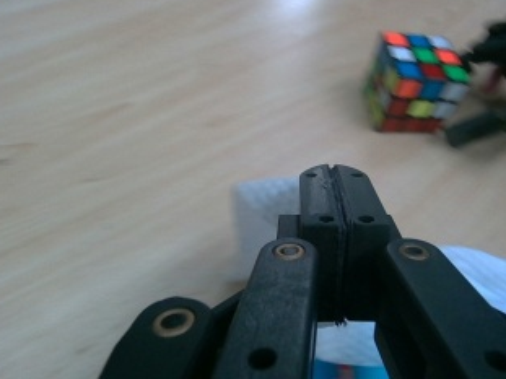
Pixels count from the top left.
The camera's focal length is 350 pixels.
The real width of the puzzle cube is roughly 7.9 cm.
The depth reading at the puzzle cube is 25.6 cm.
